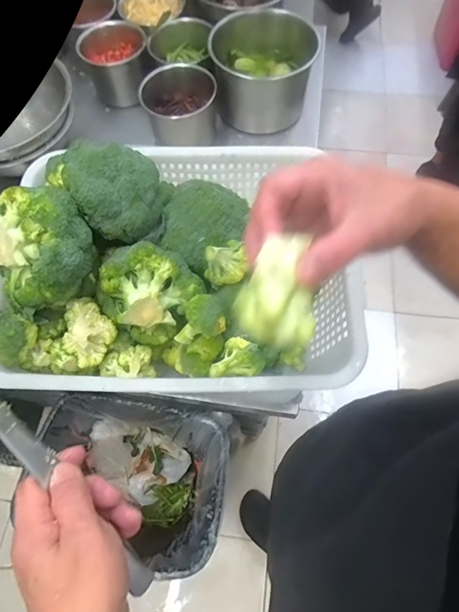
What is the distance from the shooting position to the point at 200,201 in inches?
16.44

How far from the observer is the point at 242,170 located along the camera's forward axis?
48.7cm

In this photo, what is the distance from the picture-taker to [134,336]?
0.415 metres

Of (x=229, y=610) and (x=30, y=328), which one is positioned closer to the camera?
(x=30, y=328)

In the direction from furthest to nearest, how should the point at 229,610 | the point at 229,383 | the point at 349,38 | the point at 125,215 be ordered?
1. the point at 349,38
2. the point at 229,610
3. the point at 125,215
4. the point at 229,383

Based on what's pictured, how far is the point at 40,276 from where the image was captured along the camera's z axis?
0.337m

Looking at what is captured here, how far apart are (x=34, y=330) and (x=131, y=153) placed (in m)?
0.210

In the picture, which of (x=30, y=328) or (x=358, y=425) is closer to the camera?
(x=358, y=425)

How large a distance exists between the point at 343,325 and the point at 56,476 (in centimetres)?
28.9

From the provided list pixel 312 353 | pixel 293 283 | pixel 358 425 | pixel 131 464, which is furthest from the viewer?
pixel 131 464

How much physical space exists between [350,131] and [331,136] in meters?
0.093

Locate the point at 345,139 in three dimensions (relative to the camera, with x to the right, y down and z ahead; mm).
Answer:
(560, -803, 1830)

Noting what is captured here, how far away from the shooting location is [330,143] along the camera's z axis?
1824 millimetres

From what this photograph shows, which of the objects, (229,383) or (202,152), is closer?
(229,383)

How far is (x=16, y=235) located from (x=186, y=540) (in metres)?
0.721

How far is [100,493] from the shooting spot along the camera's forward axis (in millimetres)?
292

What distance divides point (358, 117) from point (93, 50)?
1.490 meters

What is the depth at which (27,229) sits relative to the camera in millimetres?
333

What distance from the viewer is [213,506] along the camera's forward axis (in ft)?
2.431

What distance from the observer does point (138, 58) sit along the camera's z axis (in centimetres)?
66.6

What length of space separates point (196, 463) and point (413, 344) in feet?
3.075

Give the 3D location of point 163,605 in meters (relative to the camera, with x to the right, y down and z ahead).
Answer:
(-0.184, 0.834, 1.056)

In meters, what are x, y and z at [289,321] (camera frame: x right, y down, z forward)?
(0.039, 0.010, 0.246)
